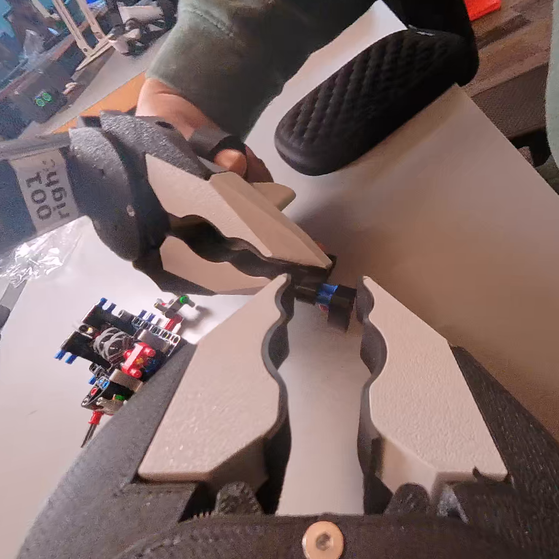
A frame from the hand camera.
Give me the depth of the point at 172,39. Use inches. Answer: 9.7 inches.
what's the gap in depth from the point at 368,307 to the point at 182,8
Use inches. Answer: It's 5.4 inches deeper.
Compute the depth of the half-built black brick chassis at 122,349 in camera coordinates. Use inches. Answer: Approximately 10.3 inches.
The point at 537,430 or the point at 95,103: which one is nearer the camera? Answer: the point at 537,430
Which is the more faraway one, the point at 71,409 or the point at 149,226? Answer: Probably the point at 71,409.
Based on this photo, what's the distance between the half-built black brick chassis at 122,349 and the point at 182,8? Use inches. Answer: Around 9.1 inches, point to point.
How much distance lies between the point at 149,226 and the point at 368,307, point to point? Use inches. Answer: 5.5 inches or so.
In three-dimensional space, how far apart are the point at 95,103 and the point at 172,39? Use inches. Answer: I'd say 19.0 inches.
